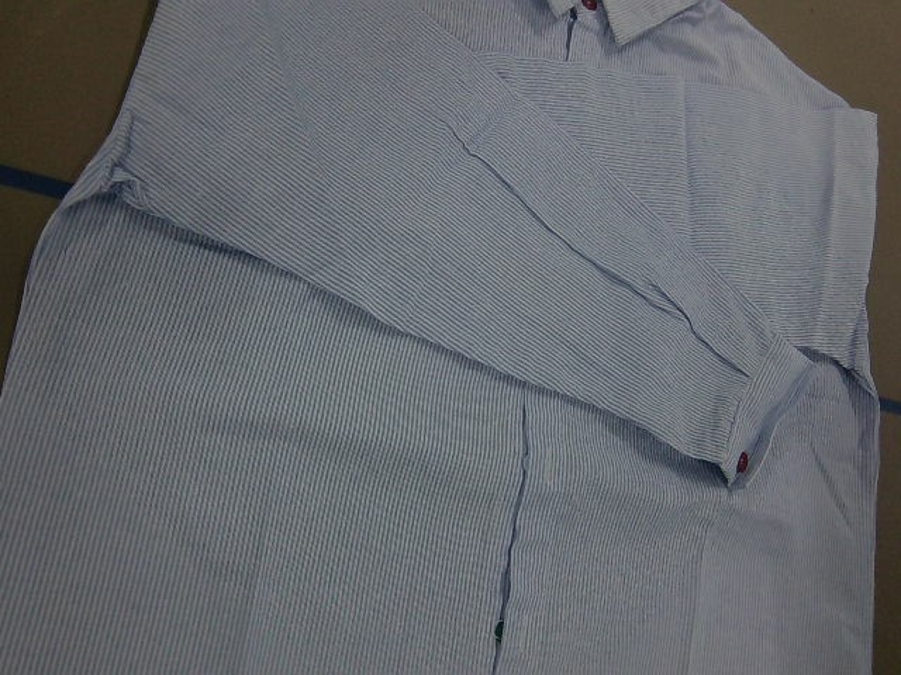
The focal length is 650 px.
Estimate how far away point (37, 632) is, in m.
0.293
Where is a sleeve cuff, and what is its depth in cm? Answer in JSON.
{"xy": [777, 386], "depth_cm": 45.1}
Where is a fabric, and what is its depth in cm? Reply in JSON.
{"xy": [442, 319], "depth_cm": 38.1}
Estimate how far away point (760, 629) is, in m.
0.415
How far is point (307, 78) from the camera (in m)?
0.383
